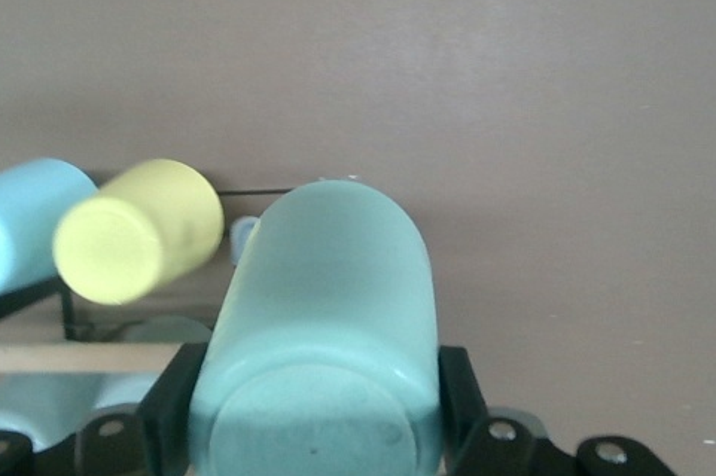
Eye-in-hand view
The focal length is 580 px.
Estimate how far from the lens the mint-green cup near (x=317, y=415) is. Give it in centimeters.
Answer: 11.9
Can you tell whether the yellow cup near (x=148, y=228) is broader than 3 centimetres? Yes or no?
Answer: Yes.
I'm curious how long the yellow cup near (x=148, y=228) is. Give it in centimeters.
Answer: 10.2
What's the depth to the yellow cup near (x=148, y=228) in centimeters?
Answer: 29.2
